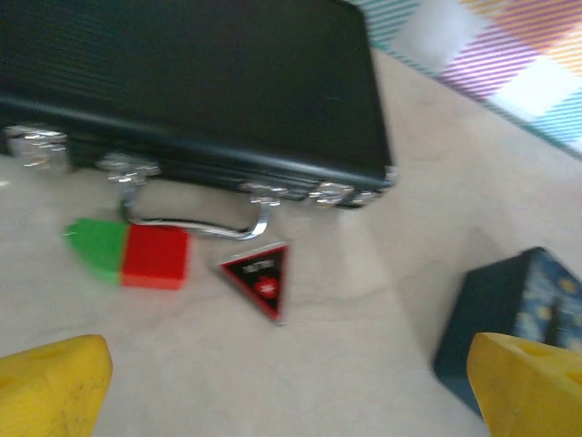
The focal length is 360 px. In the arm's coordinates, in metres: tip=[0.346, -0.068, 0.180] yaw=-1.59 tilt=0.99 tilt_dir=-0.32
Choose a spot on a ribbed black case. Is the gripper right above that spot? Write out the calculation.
Ribbed black case: pixel (233, 91)
Spot straight below the gripper: (184, 383)
Offset right in the picture ≈ 0.001 m
Offset up in the picture ≈ 0.182 m
Picture right, in the arm's axes = (cos(yaw), sin(yaw)) = (cos(-1.59), sin(-1.59)) = (-0.019, -1.000)
Picture up, in the arm's axes = (-sin(yaw), cos(yaw)) = (1.000, -0.019)
Move = offset right · picture right + offset up · picture up = 0.001 · (-0.019, -1.000) + 0.182 · (1.000, -0.019) = (0.182, -0.004) m
Target = tip + move = (0.346, -0.068) + (0.182, -0.004) = (0.528, -0.072) m
Distance to move = √(0.182² + (-0.004)²) = 0.182 m
Lined up (within 0.02 m)? 0.182 ≥ 0.02, so no
